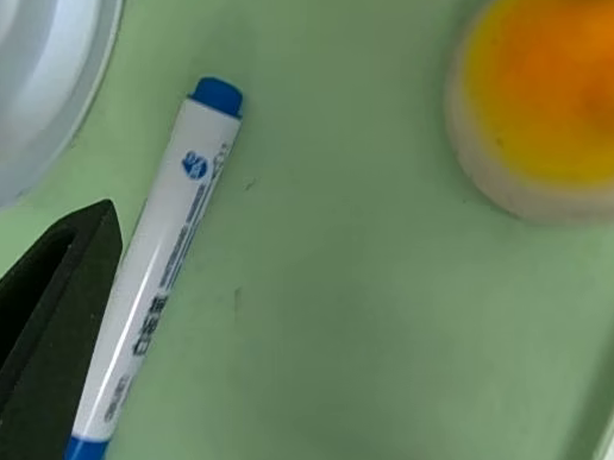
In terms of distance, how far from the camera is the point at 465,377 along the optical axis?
22.1 centimetres

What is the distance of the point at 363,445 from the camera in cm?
22.5

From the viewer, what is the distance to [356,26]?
8.88 inches

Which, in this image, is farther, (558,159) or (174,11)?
(174,11)

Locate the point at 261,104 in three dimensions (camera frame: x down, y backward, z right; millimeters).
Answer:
(-37, -230, -13)

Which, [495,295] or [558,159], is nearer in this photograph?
[558,159]

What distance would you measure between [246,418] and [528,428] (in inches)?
3.26

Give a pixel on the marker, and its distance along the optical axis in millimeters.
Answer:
[148,289], 219 millimeters

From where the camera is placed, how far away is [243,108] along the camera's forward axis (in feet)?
0.758

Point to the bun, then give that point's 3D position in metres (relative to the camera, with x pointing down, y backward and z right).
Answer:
(588, 88), at (-0.034, -0.183, 0.067)

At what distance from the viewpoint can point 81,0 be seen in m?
0.210

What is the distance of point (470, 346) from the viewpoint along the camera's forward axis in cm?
22.0

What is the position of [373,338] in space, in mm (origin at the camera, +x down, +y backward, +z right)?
(32, -225, 19)

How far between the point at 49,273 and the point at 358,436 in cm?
13.9

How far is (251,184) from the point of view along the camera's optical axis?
0.231 meters

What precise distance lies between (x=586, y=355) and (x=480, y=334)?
3.0 cm

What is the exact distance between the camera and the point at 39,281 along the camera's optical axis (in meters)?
0.107

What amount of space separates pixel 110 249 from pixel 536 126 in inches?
4.40
